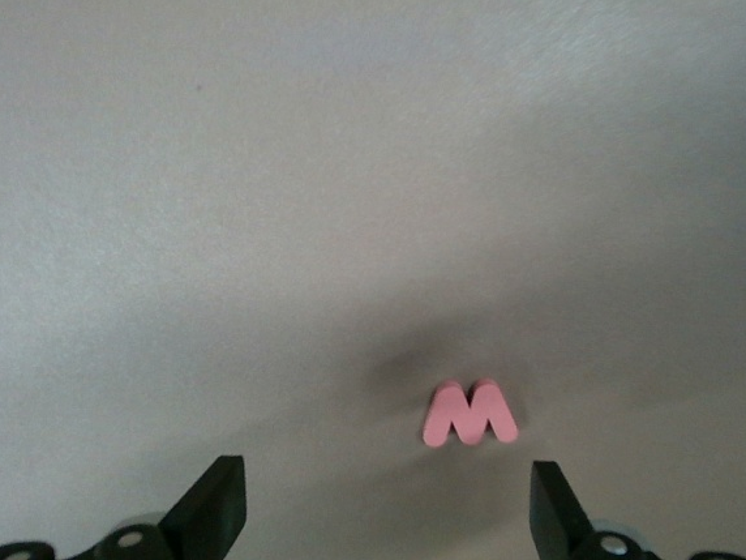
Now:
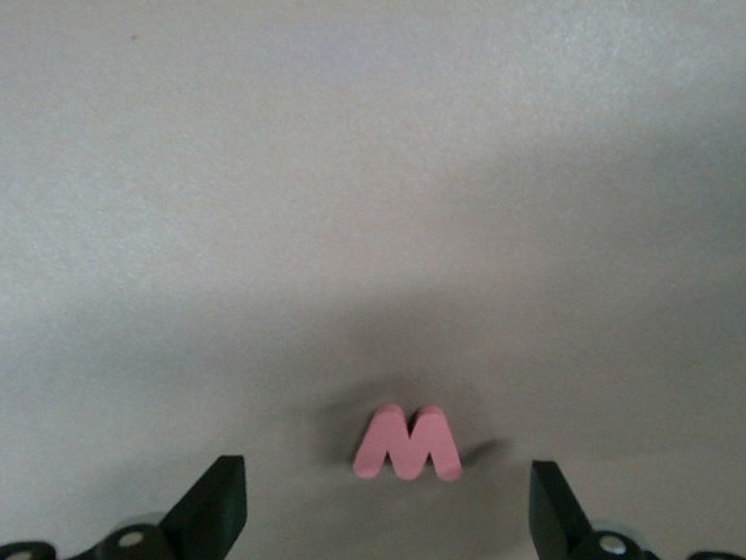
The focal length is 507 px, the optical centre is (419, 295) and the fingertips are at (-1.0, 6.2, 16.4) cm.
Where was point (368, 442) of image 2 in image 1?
[434, 416]
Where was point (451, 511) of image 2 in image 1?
[511, 468]
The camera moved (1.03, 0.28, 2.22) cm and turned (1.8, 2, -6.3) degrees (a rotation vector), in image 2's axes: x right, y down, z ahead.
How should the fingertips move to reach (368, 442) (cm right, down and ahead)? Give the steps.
In image 1: (434, 416)
Lens distortion: small
With the camera's turn undone = (434, 416) rotated by (-1.8, -2, 6.3) degrees = (402, 433)
Parallax in x = 402 - 368 = 34 px
Pixels from centre = 402 - 419 = -17 px
Depth = (focal length * move right - pixels from centre * move ahead) / parallax = (507 * 1.03 - (-17) * 2.22) / 34 = (522.21 - (-37.74)) / 34 = 559.95 / 34 = 16.5 cm
Right of the camera = (x - centre x) * depth / focal length = (368 - 419) * 16.5 / 507 = -1.7 cm
Down from the camera = (y - centre y) * depth / focal length = (442 - 295) * 16.5 / 507 = 4.8 cm
Offset = (right, down, depth) - fingertips = (-1.7, 4.8, 16.5) - (-1.0, 6.2, 16.4) = (-0.7, -1.4, 0.1) cm
Between the fingers? maybe
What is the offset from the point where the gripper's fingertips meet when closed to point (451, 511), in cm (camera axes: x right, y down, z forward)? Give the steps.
In image 1: (511, 468)
Lens distortion: small
With the camera's turn undone = (511, 468) rotated by (-1.8, -2, 6.3) degrees = (473, 493)
Parallax in x = 473 - 451 = 22 px
Pixels from centre = 473 - 419 = 54 px
Depth = (focal length * move right - pixels from centre * move ahead) / parallax = (507 * 1.03 - 54 * 2.22) / 22 = (522.21 - 119.88) / 22 = 402.33 / 22 = 18.3 cm
Right of the camera = (x - centre x) * depth / focal length = (451 - 419) * 18.3 / 507 = 1.2 cm
Down from the camera = (y - centre y) * depth / focal length = (511 - 295) * 18.3 / 507 = 7.8 cm
Offset = (right, down, depth) - fingertips = (1.2, 7.8, 18.3) - (-1.0, 6.2, 16.4) = (2.2, 1.6, 1.9) cm
Between the fingers? no
